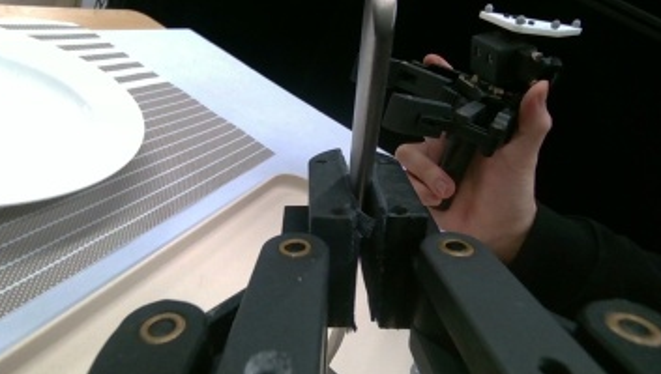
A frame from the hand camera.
Q1. Guess how far the handle at 373,68 is from the lens. No need to be exact.
A1. 78 mm

Q2. how far is it pixel 145,292 to the handle at 373,68
No need to be exact.
A2. 205 mm

Q3. Work out how far pixel 607,0 is from the camera's viewpoint. No need to be exact.
A3. 1001 mm

Q4. Depth estimate for pixel 180,73, please. No need to be exact.
A4. 481 mm

Q5. Say the depth of pixel 132,180. No need to be exact.
A5. 298 mm

Q6. What is the depth value of pixel 145,292? No need to be exact.
A6. 227 mm

Q7. Along the optical axis, what's the offset from pixel 229,313 to pixel 188,272? No need to be exact.
A7. 184 mm

